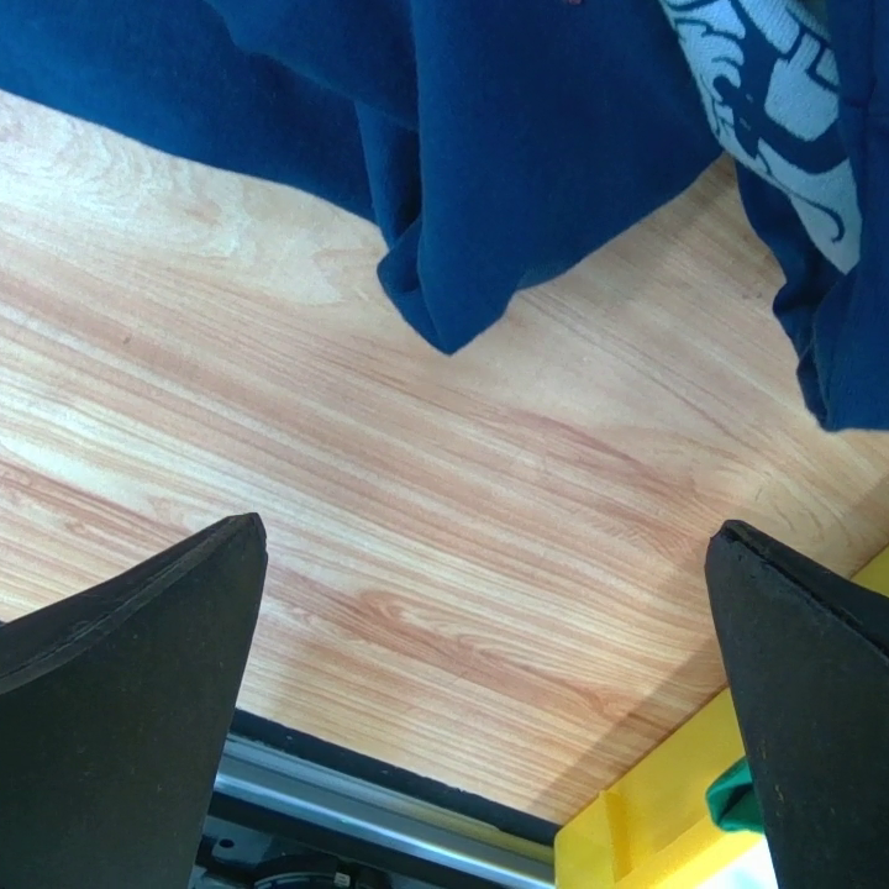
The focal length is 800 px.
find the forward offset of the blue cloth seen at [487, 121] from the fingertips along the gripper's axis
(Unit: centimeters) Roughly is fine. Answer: ~4 cm.
